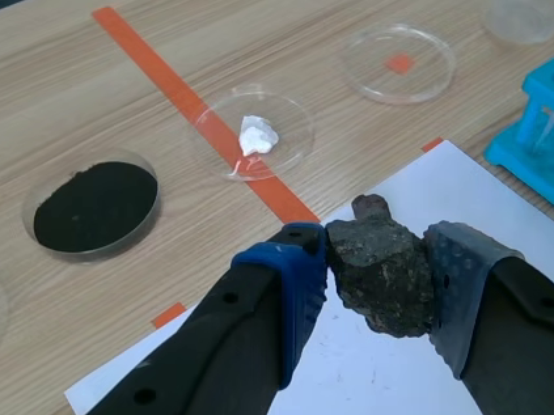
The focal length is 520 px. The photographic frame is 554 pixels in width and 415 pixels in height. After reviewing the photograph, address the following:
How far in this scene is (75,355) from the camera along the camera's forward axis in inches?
11.65

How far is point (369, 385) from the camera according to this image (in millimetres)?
267

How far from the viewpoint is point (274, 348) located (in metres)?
0.117

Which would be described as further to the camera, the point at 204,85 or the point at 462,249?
the point at 204,85

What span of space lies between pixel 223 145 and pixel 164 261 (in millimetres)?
102

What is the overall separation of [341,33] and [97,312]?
0.308 m

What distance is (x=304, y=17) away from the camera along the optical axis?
47.8 centimetres

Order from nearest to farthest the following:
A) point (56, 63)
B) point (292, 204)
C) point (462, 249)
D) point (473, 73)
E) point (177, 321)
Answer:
point (462, 249) < point (177, 321) < point (292, 204) < point (473, 73) < point (56, 63)

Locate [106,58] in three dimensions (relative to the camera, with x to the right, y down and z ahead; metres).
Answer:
(-0.143, -0.126, 0.464)

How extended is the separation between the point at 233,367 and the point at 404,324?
0.063 m

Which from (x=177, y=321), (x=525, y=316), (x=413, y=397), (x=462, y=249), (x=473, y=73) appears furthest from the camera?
(x=473, y=73)

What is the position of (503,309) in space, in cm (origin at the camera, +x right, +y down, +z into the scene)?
(4.8, 2.2, 10.5)

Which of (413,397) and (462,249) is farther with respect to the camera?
(413,397)

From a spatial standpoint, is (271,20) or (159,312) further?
(271,20)

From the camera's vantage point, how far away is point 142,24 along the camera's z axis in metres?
0.490

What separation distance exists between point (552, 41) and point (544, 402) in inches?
16.91

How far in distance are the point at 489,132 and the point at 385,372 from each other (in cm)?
20.3

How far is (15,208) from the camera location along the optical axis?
367 millimetres

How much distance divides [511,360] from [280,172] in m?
0.275

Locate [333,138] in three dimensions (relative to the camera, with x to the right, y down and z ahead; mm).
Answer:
(42, -51, 383)

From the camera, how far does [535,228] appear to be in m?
0.317

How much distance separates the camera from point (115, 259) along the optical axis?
0.334 m

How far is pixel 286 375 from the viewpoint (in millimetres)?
127
